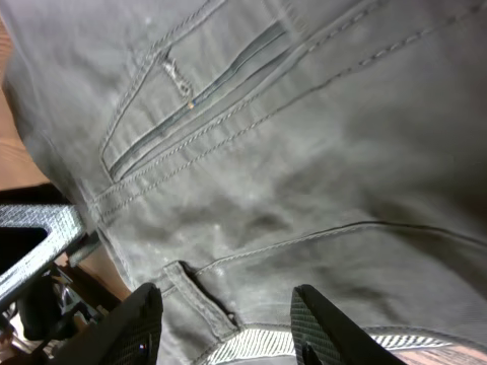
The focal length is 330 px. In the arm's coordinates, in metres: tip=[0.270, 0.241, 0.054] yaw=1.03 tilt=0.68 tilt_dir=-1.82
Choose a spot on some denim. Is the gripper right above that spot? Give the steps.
Denim: pixel (287, 143)
Where the gripper would land: (311, 207)
Error right in the picture: about -0.013 m
Error up in the picture: about 0.024 m
Picture right, in the arm's axes = (cos(yaw), sin(yaw)) = (cos(1.03), sin(1.03)) = (0.515, 0.857)
Picture up, in the arm's axes = (-sin(yaw), cos(yaw)) = (-0.857, 0.515)
Move = error right * picture right + error up * picture up = -0.013 * (0.515, 0.857) + 0.024 * (-0.857, 0.515) = (-0.027, 0.001) m
Target = tip + move = (0.270, 0.241) + (-0.027, 0.001) = (0.243, 0.242) m
Distance to move = sqrt((-0.027)^2 + 0.001^2) = 0.027 m
Lined up (within 0.02 m)? 0.027 >= 0.02, so no
